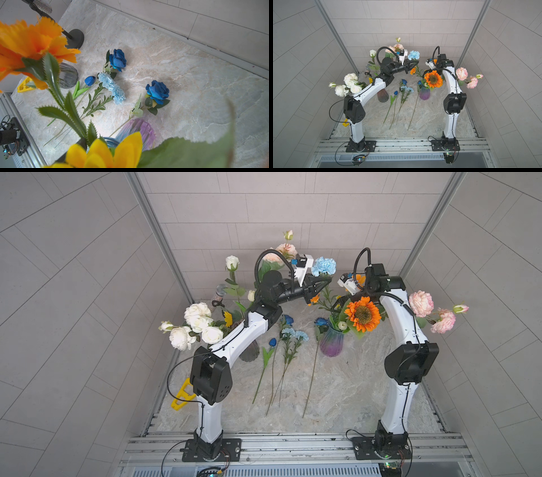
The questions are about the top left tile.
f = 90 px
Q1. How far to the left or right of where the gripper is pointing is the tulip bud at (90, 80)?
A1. Left: 17.8 cm

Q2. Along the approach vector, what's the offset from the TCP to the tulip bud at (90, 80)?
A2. 30.6 cm

